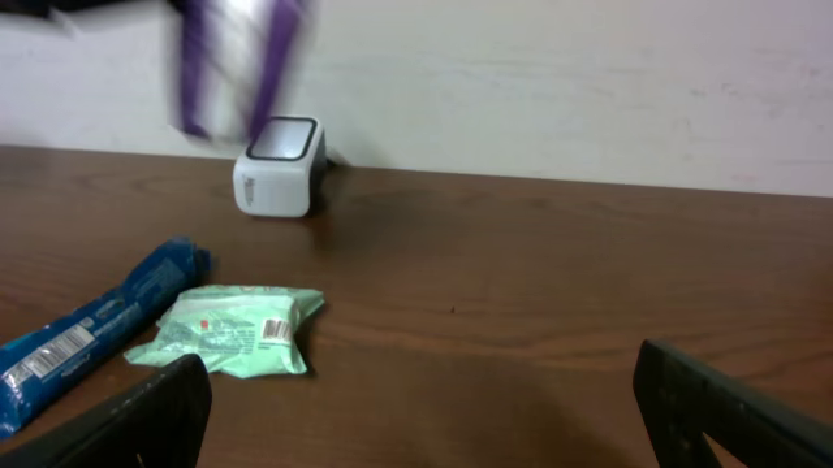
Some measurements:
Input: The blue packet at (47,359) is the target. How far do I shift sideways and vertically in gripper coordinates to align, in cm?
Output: Go 24.1 centimeters to the left and 11.9 centimeters down.
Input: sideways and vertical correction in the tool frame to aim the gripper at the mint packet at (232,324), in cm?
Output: In the gripper's own frame, pointing the fingers straight at the mint packet at (232,324) calls for a shift of 13.0 centimeters to the left and 11.3 centimeters down.
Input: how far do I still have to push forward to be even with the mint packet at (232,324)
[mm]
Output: Roughly 173 millimeters ahead of the tips.
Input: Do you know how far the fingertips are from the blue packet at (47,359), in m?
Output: Close to 0.303 meters.
